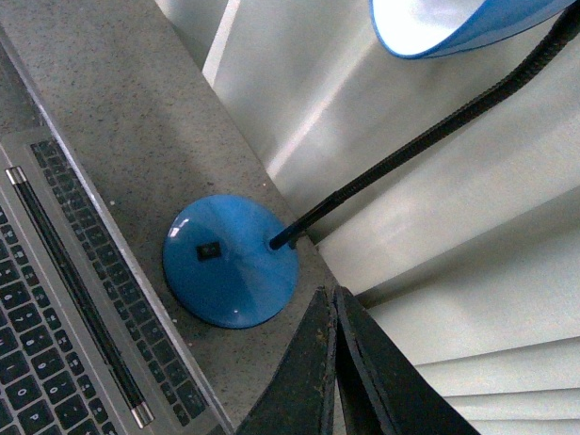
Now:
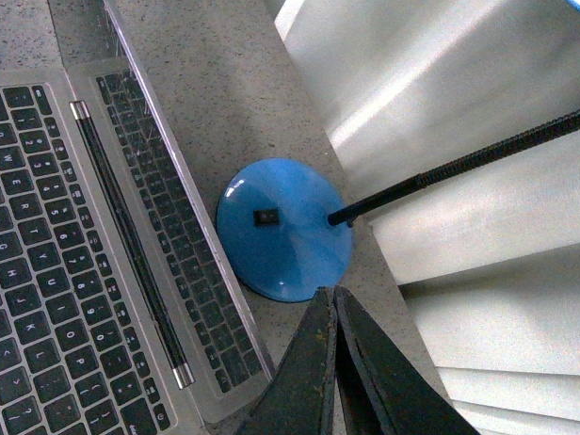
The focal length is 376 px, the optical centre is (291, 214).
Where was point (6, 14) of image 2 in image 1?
out of view
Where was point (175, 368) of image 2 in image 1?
[133, 408]
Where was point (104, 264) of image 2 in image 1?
[52, 317]
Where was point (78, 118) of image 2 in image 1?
[15, 182]
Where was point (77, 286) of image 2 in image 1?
[26, 343]
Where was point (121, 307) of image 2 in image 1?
[73, 357]
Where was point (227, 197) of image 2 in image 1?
[171, 237]
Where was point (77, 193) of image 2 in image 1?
[19, 253]
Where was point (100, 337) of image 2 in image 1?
[53, 390]
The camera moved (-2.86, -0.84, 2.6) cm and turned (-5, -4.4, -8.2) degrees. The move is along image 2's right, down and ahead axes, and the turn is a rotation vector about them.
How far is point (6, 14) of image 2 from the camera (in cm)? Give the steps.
Match in image 1: out of view, so can't triangulate
Depth ≈ 30.3 cm
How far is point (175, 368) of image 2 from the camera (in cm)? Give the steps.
Match in image 1: (133, 408)
Lens distortion: small
With the camera's turn undone = (133, 408) rotated by (5, 4.4, 8.2) degrees = (149, 343)
Parallax in x = 149 - 175 = -26 px
Pixels from centre = 149 - 291 = -142 px
Depth = (focal length · move right - pixels from centre · move ahead) / parallax = (376 · (-2.86) - (-142) · 2.6) / (-26) = (-1075.36 - (-369.2)) / (-26) = -706.16 / (-26) = 27.2 cm
